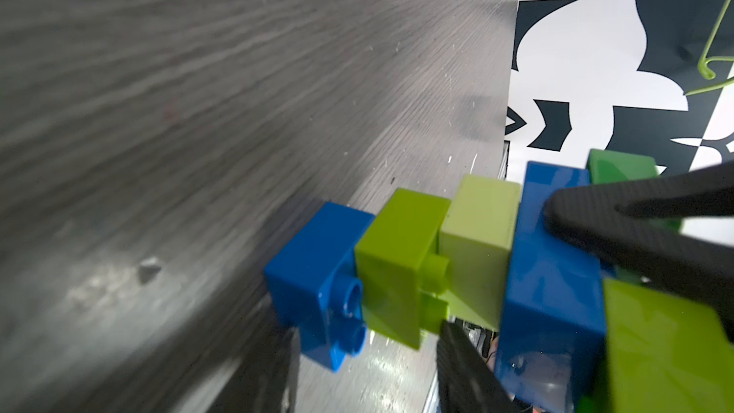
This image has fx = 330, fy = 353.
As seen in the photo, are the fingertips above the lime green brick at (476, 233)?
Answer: no
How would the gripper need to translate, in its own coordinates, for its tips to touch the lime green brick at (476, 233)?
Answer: 3.0 cm right, 3.5 cm up, 0.4 cm forward
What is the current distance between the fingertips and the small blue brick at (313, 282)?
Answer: roughly 3.3 cm
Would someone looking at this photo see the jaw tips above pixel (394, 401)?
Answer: yes
